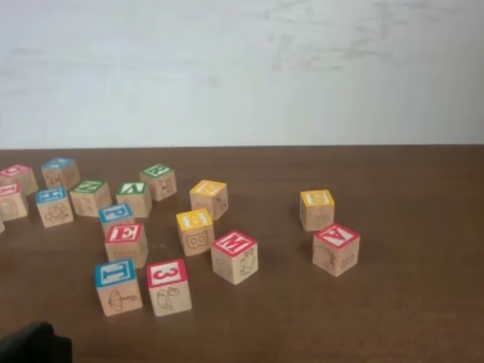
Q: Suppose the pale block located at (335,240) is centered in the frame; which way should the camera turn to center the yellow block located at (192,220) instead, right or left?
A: Left
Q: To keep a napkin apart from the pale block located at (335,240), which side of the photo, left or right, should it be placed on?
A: Left
